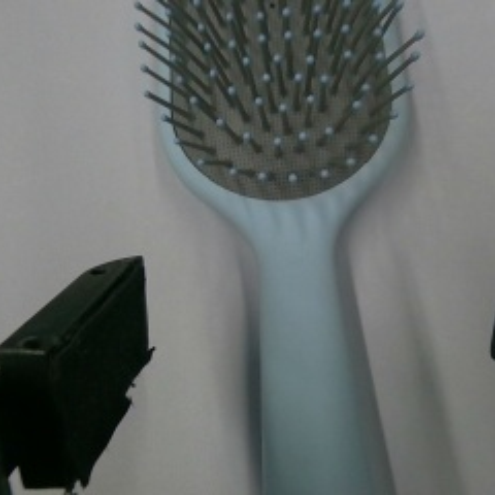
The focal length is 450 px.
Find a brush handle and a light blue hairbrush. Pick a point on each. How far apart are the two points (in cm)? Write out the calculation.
Brush handle: pixel (314, 427), depth ~ 9.4 cm
Light blue hairbrush: pixel (277, 73), depth ~ 10.7 cm
Difference across the image ~ 8.0 cm
Depth difference = 10.7 - 9.4 = 1.3 cm
Total distance = sqrt(difference across the image**2 + depth difference**2) = sqrt(8.0**2 + 1.3**2) = 8.1 cm
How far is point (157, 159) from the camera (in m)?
0.146
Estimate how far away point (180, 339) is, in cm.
13.5
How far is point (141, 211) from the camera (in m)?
0.143
